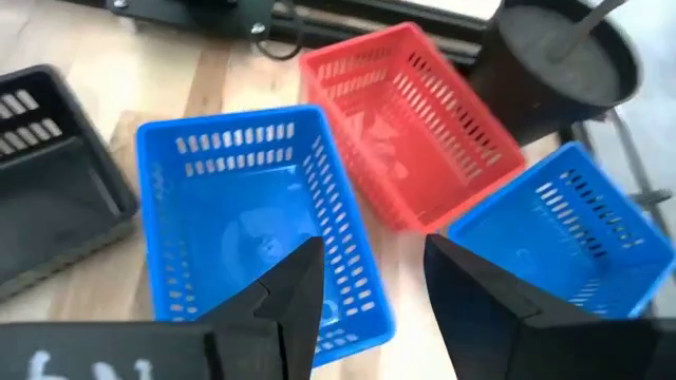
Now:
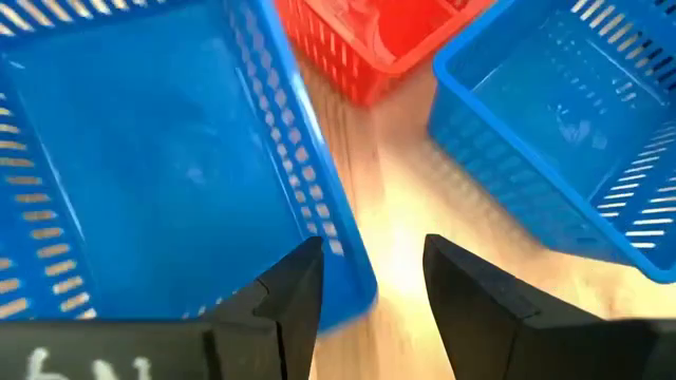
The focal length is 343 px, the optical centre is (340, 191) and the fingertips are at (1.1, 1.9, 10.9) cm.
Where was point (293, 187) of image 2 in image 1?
[337, 275]
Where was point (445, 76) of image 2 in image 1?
[455, 238]
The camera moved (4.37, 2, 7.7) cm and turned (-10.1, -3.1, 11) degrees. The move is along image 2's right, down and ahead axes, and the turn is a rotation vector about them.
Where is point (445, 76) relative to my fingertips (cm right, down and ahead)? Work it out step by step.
Same point in image 1: (455, 238)
Lens distortion: small
Corrected for the turn = (455, 238) rotated by (10.1, 3.1, -11) degrees = (477, 153)
Shift in y = 153 - 76 = 77 px
Pixels from centre = 153 - 191 = -38 px
Depth = (focal length × move down - pixels from centre × move ahead) / shift = (343 × 2 - (-38) × 7.7) / 77 = (686 - (-292.6)) / 77 = 978.6 / 77 = 12.7 cm
Right of the camera = (x - centre x) × depth / focal length = (445 - 340) × 12.7 / 343 = 3.9 cm
Down from the camera = (y - centre y) × depth / focal length = (76 - 191) × 12.7 / 343 = -4.3 cm
From the fingertips = (right, down, depth) - fingertips = (3.9, -4.3, 12.7) - (1.1, 1.9, 10.9) = (2.8, -6.2, 1.8) cm
Would closing now pinch that exact spot? no
